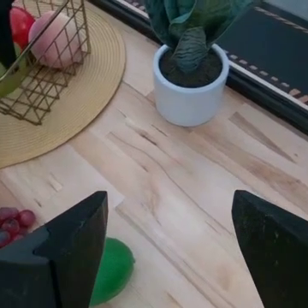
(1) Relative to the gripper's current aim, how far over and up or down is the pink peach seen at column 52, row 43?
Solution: Left by 5 in and up by 3 in
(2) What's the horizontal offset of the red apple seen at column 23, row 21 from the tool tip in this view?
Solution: Left by 8 in
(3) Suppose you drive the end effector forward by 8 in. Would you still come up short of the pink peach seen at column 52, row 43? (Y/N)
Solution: Y
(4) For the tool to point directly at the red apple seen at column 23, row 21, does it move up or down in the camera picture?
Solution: Up
